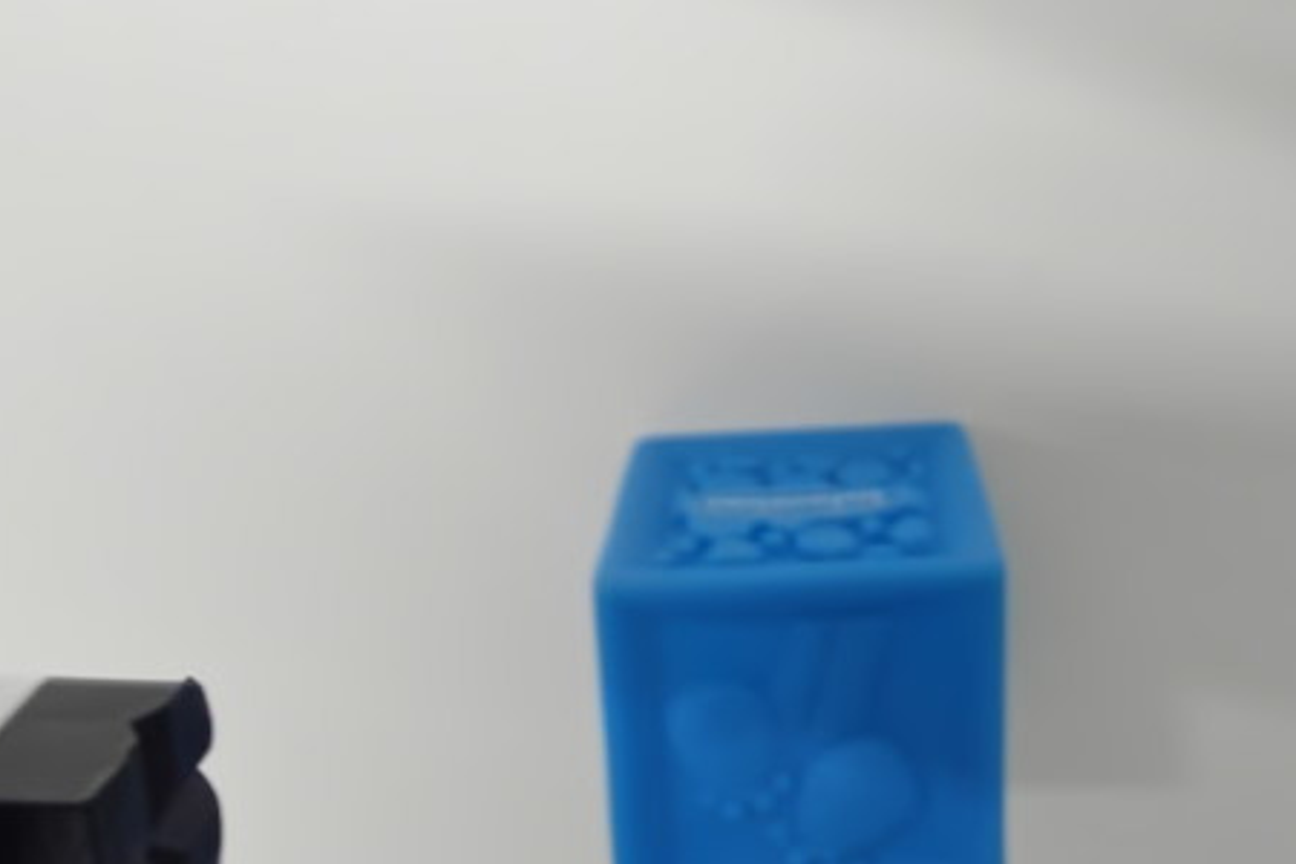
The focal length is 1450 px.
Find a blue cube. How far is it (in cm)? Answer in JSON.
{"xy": [796, 583], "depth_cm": 18.0}
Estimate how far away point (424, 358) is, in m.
0.226
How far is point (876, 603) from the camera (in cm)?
18.0
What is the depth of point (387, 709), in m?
0.243
